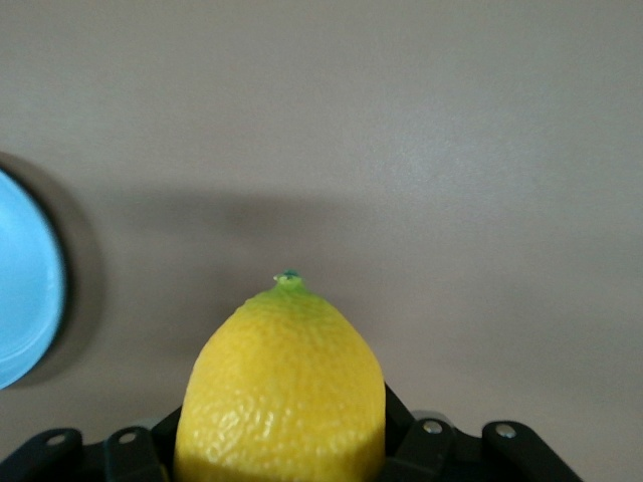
Would the spot at 54,298 be more than 14 cm from the camera in this shot? Write 1 for yes and 0 for no.
Answer:
1
distance camera the spot at 347,249
In cm, please.
Answer:
Approximately 28.8 cm
What is the depth value of the spot at 614,462? In cm, please.
Answer:
Approximately 30.2 cm
How much distance separates the camera from the spot at 598,315? In cm, please.
Answer:
Approximately 28.5 cm
What's the distance to the spot at 560,49 from the camera position? In cm, please.
Answer:
Approximately 26.0 cm
Estimate the true distance between the spot at 598,315 and the spot at 614,462. In cm, please.
Answer:
Approximately 12.1 cm
What's the depth to the spot at 214,51? In cm, please.
Answer:
Approximately 27.3 cm
